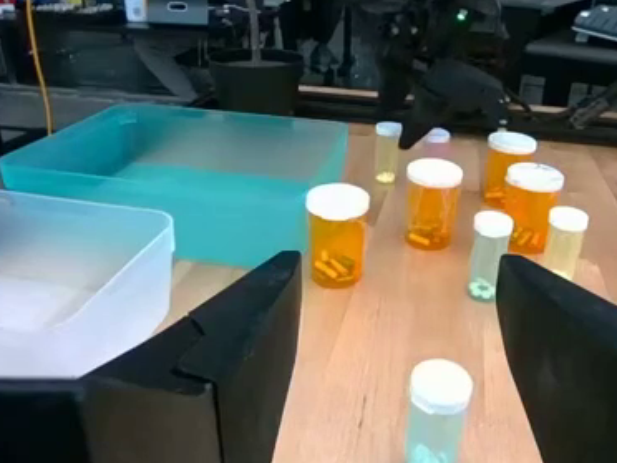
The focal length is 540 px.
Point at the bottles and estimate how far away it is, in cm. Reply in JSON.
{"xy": [433, 199], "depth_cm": 41.9}
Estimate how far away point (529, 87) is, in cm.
103.2
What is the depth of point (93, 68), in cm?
327.3
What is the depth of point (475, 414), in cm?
29.0
